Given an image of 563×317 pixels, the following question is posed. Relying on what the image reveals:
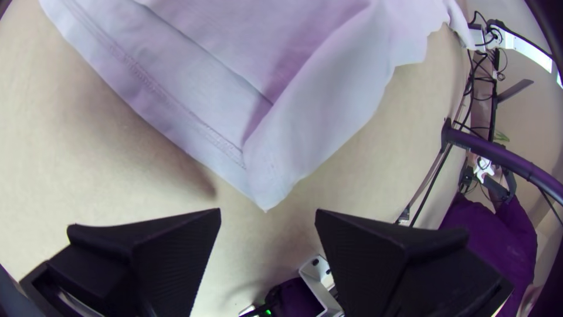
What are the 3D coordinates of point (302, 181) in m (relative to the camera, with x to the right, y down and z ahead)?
(0.025, 0.014, 0.145)

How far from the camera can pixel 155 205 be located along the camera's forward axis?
10.7cm

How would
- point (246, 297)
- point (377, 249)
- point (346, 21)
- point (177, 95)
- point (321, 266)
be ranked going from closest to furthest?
point (377, 249) → point (177, 95) → point (346, 21) → point (246, 297) → point (321, 266)

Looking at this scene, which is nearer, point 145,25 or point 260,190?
point 145,25

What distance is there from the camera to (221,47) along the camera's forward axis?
3.67 inches

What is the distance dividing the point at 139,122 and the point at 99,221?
0.073 m

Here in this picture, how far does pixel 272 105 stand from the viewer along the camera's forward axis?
0.380 ft

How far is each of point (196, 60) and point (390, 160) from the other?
19.8 cm

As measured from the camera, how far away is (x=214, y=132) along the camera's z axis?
108 mm

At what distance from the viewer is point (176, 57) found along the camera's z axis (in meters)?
0.086

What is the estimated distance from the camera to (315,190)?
153 millimetres

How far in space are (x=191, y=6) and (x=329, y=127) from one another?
0.113 m

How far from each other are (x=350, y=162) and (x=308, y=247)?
3.44 inches

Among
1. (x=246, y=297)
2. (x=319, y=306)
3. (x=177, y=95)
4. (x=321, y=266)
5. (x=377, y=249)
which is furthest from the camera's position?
(x=321, y=266)

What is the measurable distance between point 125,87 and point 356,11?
0.166 m

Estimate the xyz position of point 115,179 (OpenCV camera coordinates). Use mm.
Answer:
(-88, 11, 92)

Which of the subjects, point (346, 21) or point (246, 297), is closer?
point (346, 21)

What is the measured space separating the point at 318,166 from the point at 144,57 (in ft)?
0.427

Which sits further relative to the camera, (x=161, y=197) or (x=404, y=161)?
(x=404, y=161)

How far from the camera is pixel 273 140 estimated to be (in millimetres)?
119

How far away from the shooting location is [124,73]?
0.077 meters

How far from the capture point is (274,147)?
0.394 ft

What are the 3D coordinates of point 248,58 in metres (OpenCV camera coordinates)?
(-0.011, -0.056, 0.101)
